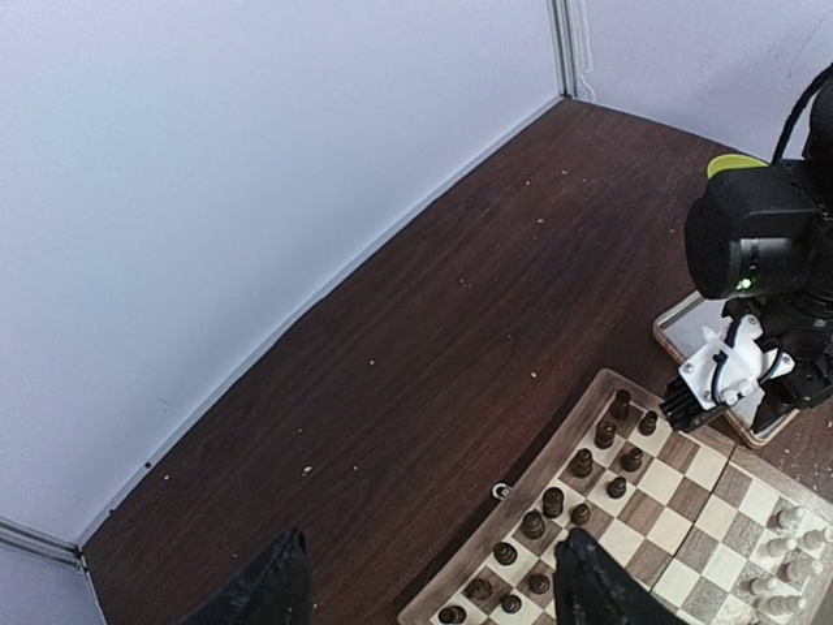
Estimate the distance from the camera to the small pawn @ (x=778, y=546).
0.242 meters

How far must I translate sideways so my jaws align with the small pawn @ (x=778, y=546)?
right 0.278 meters

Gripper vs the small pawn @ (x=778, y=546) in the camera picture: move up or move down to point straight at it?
down

